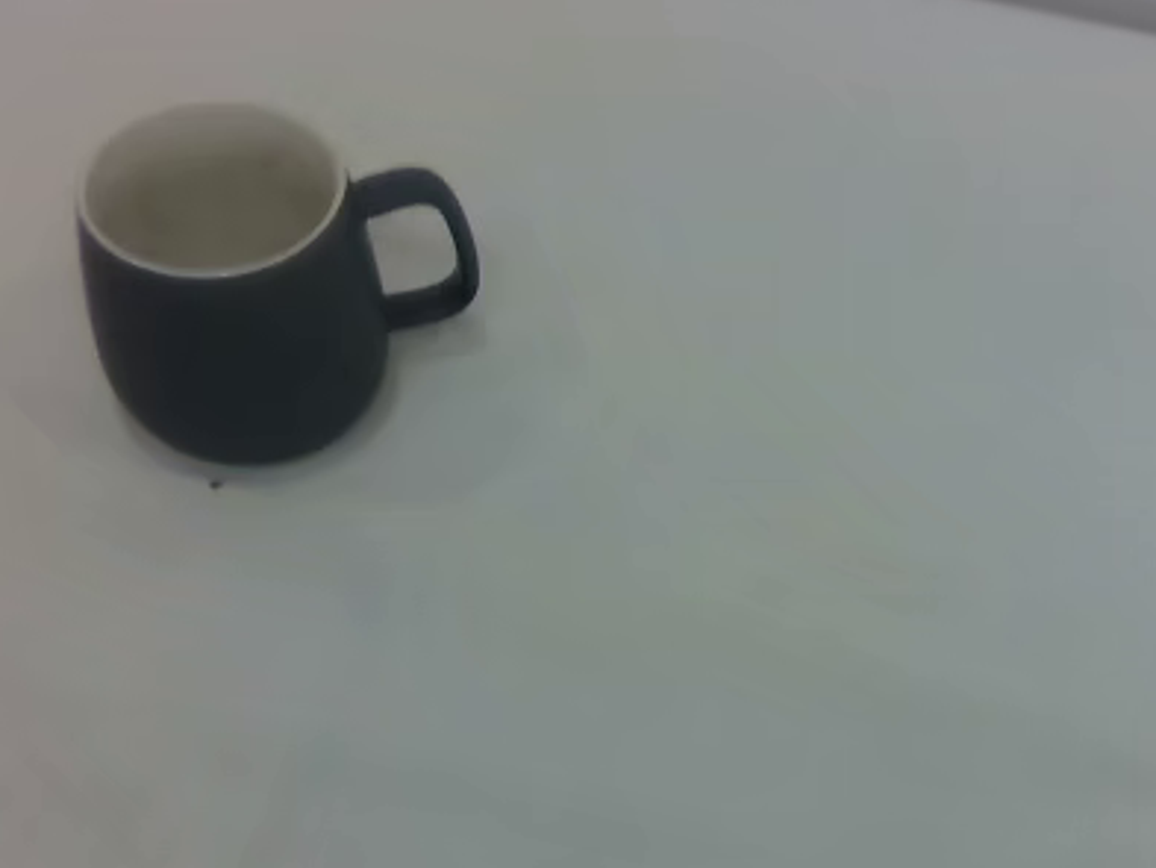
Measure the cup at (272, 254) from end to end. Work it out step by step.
True span ~ 10.9 cm
Edge pixels: (196, 453), (317, 137)
Span in pixels = sqrt((317 - 196)**2 + (453 - 137)**2) = 338 px
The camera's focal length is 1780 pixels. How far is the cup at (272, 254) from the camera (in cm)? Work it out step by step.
Depth = focal length * true span / span in pixels = 1780 * 10.9 / 338 = 57.4 cm
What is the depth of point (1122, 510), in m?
0.607
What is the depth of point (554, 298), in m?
0.644
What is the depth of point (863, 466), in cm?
61.1
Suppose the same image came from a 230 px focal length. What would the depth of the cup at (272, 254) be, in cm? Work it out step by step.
Depth = focal length * true span / span in pixels = 230 * 10.9 / 338 = 7.4 cm
